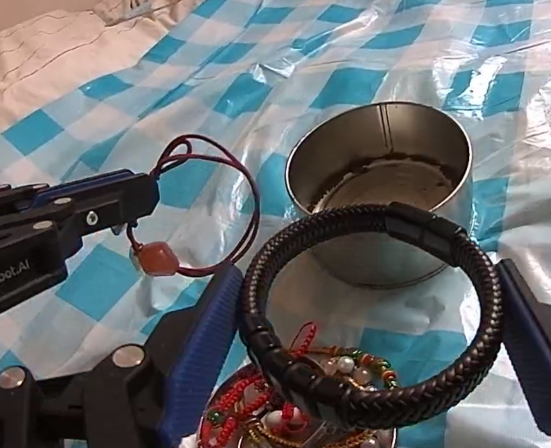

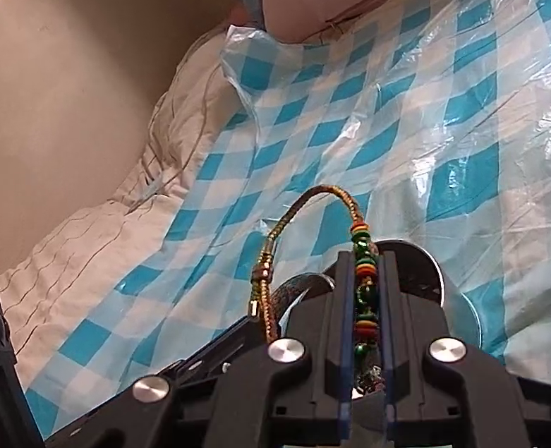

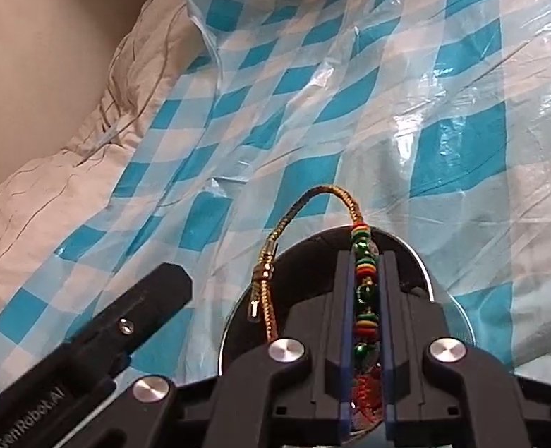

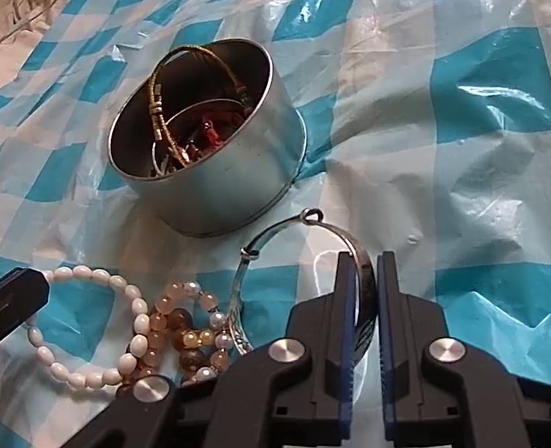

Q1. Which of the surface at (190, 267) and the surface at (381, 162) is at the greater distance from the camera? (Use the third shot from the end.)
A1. Farther: the surface at (190, 267)

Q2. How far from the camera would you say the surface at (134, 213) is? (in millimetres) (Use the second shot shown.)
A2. 699 mm.

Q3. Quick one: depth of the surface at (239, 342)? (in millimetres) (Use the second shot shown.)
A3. The depth is 185 mm.

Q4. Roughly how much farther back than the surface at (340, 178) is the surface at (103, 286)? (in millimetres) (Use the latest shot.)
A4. I'd say 31 mm.

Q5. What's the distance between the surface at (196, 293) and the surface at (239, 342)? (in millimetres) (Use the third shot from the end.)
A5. That's roughly 258 mm.

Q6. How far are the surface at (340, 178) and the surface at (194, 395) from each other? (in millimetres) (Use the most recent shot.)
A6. approx 135 mm

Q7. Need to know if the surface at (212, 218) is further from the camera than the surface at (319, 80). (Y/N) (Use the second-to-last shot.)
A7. N

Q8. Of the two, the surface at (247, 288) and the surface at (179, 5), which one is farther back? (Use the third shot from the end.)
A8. The surface at (179, 5) is more distant.

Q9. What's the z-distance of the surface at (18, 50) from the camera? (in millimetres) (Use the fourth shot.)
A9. 527 mm from the camera.

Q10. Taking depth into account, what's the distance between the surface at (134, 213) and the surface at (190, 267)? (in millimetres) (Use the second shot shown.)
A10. Roughly 239 mm in a straight line.

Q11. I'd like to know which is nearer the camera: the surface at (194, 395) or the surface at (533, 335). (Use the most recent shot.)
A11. The surface at (194, 395), it seems.

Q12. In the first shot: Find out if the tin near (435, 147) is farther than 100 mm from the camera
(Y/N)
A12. Y

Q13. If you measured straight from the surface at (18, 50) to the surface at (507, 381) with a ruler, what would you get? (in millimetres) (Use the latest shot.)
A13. Around 686 mm, point to point.

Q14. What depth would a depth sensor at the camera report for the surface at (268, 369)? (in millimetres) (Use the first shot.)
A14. About 98 mm.

